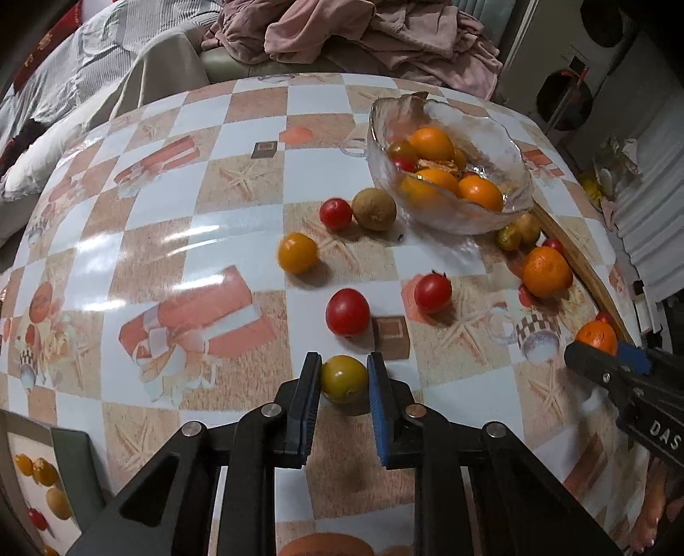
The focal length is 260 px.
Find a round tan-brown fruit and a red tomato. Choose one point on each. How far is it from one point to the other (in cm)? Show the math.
Round tan-brown fruit: at (374, 207), depth ≈ 14.7 cm
Red tomato: at (347, 311), depth ≈ 12.3 cm
Difference across the image ≈ 6.0 cm
Depth difference = 14.7 - 12.3 = 2.4 cm
Total distance = sqrt(difference across the image^2 + depth difference^2) = sqrt(6.0^2 + 2.4^2) = 6.5 cm
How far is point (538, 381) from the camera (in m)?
0.134
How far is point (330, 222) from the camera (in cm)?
15.1
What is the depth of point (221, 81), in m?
0.512
